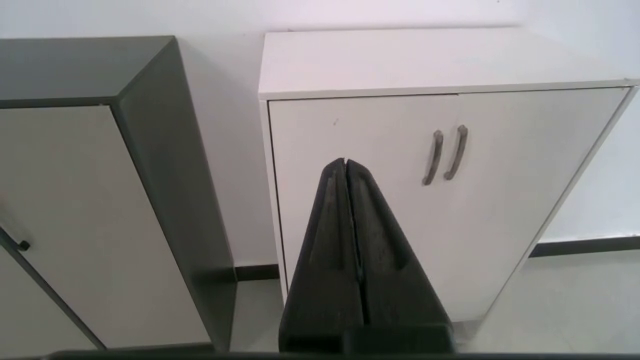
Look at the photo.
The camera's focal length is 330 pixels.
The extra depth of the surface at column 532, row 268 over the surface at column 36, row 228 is 57.4 centimetres.
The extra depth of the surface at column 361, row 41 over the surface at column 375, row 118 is 13.4 centimetres.
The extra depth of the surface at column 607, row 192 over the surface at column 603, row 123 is 51.7 centimetres.
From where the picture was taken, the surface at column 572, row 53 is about 50.1 centimetres away.
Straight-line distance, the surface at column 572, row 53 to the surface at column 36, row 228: 84.9 centimetres.
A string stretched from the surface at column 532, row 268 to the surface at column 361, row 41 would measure 96.0 centimetres.
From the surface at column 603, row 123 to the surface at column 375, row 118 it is 32.8 centimetres.
